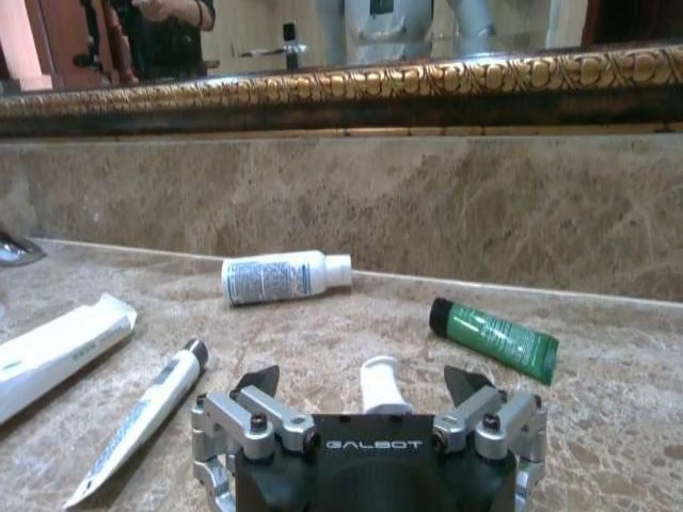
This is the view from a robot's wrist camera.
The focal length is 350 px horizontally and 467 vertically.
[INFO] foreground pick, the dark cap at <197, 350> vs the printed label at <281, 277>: The dark cap
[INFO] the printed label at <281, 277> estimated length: 85 mm
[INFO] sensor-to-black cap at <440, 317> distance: 309 mm
